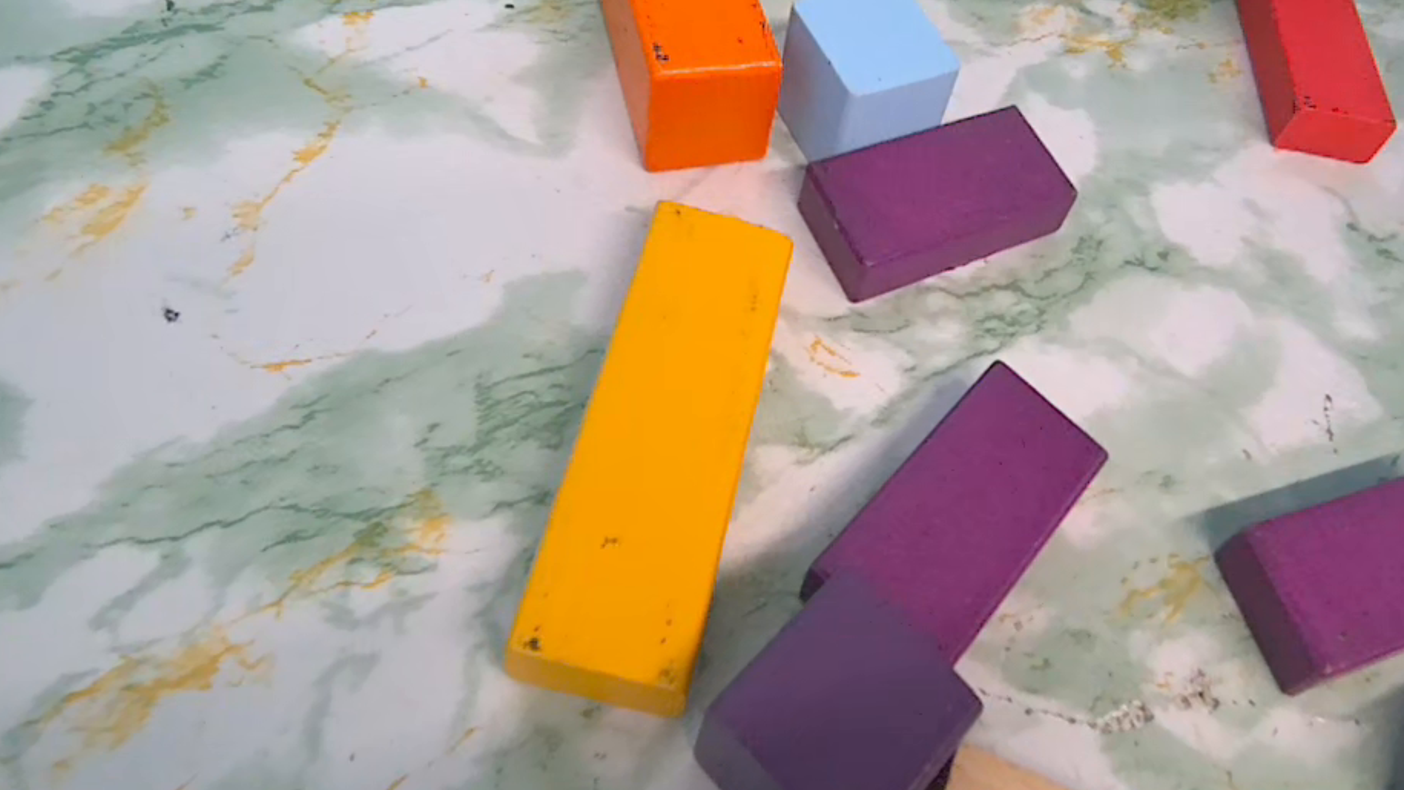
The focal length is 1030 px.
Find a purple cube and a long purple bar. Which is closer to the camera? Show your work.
Purple cube: at (832, 730), depth ~ 15.3 cm
Long purple bar: at (959, 502), depth ~ 19.5 cm
Comparison: 15.3 < 19.5
Closer: purple cube
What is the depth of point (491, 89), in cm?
24.2
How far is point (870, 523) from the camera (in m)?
0.19
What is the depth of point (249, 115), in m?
0.22
